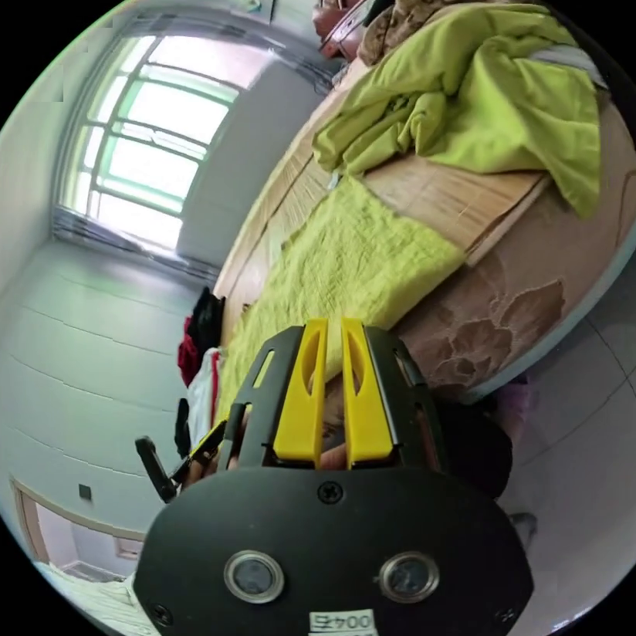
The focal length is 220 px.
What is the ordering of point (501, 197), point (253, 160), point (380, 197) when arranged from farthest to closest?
point (253, 160)
point (380, 197)
point (501, 197)

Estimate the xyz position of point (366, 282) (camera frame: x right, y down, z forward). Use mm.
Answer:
(67, -50, 299)

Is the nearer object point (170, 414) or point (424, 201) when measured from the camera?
point (424, 201)

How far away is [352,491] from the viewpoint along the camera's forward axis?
0.043 metres

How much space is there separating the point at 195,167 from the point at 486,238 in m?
3.379

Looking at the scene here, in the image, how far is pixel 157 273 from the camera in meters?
2.794

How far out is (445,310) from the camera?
23.6cm

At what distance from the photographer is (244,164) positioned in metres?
2.330

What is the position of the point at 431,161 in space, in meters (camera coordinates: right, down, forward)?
(0.174, -0.254, 0.264)

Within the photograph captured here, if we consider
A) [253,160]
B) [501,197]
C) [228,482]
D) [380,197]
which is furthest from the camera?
[253,160]

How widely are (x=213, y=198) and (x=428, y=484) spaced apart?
10.919 feet

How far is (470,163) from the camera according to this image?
190 mm

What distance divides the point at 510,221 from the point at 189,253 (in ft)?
11.919

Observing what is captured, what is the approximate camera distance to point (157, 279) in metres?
2.722

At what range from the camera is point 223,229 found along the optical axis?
284.3 cm

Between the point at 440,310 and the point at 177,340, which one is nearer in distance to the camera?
the point at 440,310

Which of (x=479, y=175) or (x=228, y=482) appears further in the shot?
(x=479, y=175)

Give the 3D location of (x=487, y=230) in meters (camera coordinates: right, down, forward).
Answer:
(0.178, -0.098, 0.177)

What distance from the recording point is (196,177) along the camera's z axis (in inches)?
90.15

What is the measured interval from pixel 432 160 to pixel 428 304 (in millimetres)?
238

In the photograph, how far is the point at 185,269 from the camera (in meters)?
2.995

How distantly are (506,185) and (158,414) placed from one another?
8.505ft

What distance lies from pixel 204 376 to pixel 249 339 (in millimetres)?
512
